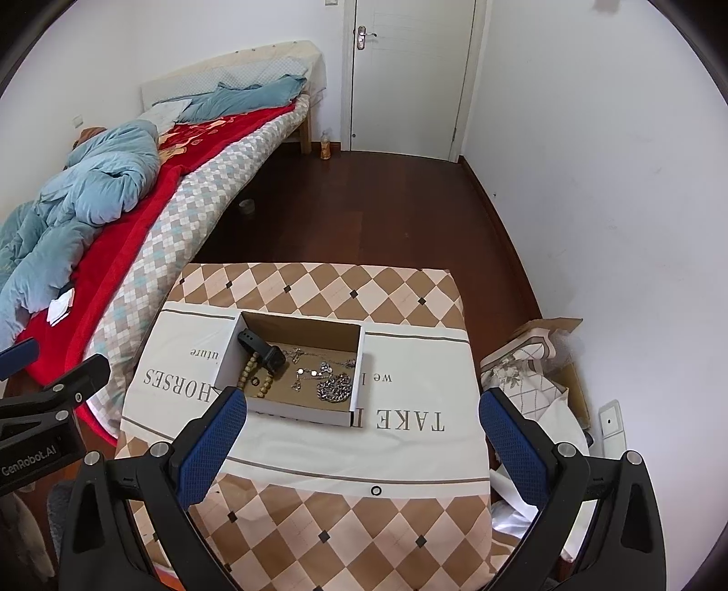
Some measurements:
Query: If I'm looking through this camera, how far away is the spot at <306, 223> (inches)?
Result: 52.9 in from the camera.
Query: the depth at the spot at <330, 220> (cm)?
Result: Roughly 136.9 cm from the viewpoint.
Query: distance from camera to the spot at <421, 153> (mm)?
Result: It's roughly 1948 mm from the lens.
